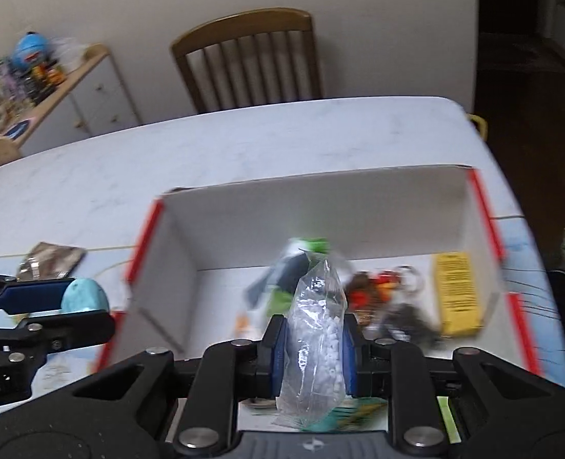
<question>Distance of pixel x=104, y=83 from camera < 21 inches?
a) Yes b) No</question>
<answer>b</answer>
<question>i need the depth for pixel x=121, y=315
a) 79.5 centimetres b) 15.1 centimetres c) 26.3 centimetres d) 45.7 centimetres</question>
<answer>c</answer>
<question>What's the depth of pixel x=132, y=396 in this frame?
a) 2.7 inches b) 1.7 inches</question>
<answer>a</answer>
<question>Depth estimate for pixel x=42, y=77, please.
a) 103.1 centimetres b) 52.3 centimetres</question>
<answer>a</answer>
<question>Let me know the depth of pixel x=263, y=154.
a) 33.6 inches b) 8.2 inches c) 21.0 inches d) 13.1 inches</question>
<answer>c</answer>
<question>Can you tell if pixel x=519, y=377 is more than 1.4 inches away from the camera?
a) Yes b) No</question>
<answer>a</answer>
